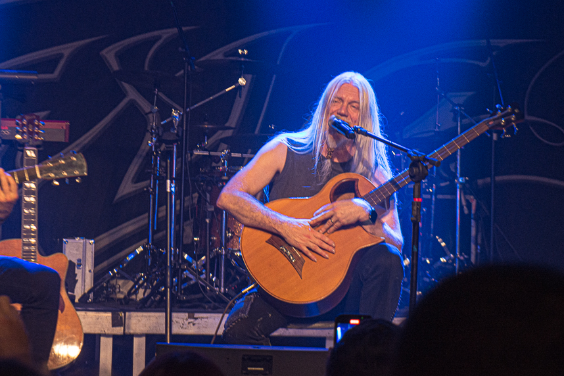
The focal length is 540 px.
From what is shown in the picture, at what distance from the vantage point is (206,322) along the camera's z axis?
492cm

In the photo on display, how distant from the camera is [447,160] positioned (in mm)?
6915

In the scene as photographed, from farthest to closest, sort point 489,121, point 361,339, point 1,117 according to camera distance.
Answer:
point 1,117
point 489,121
point 361,339

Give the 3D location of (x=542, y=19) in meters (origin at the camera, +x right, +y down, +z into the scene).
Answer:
(3.29, -2.13, 6.82)

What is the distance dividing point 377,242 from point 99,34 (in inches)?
205

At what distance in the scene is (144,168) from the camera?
23.8 feet

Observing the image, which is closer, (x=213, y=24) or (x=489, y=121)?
(x=489, y=121)

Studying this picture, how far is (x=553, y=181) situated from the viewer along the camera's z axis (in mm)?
6673

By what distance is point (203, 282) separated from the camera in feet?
18.2

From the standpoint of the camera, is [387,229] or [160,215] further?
[160,215]

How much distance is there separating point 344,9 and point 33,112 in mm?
4342

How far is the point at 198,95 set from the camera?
7.44 meters

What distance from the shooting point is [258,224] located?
3.78m

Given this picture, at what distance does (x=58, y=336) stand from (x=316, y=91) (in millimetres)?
4706

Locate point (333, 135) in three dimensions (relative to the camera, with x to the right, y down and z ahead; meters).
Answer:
(0.41, -0.41, 4.25)

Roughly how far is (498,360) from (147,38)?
7430mm

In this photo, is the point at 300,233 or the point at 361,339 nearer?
the point at 361,339

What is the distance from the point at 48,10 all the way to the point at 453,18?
5.33 m

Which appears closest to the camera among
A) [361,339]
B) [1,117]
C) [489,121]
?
[361,339]

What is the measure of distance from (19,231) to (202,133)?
2.61 metres

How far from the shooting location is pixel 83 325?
4.83m

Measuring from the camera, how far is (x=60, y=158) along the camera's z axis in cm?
390

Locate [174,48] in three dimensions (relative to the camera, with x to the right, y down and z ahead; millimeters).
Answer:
(-1455, -1891, 7331)
